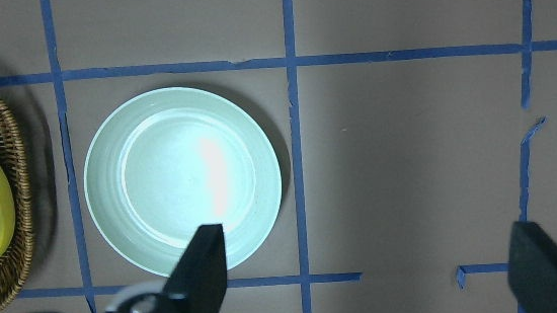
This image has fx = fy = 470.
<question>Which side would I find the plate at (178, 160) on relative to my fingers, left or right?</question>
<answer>left</answer>
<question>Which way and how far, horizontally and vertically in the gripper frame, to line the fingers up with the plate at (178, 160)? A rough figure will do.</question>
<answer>left by 0.18 metres, down by 0.07 metres</answer>
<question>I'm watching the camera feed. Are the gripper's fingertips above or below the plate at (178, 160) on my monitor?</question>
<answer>below</answer>
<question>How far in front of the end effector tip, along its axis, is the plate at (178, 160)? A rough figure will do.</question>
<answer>about 0.32 metres</answer>
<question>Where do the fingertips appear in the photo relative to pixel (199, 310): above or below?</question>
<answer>above</answer>
